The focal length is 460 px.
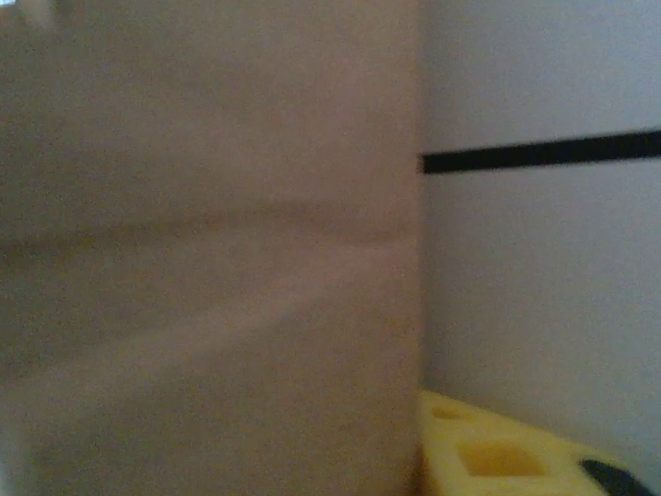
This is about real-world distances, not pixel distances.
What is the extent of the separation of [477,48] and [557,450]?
0.065 metres

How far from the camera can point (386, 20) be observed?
0.265 feet

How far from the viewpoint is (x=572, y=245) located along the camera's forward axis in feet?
0.234

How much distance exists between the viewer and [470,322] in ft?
0.287

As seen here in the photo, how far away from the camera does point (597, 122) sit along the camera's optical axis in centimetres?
6.6

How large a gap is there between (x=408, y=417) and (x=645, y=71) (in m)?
0.061

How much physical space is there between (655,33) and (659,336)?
4.1 cm

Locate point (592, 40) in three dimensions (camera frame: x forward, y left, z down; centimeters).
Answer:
(6.5, -3.8, -3.0)

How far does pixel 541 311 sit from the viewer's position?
0.077 meters

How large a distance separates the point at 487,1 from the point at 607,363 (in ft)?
0.201

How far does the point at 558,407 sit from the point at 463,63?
0.201 ft

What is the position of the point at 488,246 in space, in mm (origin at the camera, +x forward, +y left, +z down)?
(82, -28, 0)

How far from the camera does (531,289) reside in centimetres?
7.8

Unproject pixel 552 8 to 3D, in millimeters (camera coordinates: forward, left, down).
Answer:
(69, -34, -36)

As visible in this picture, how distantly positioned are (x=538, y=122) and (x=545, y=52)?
1.1 cm

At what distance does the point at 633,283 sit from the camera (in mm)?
66

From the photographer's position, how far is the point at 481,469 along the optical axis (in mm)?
71

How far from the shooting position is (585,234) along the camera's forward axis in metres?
0.070
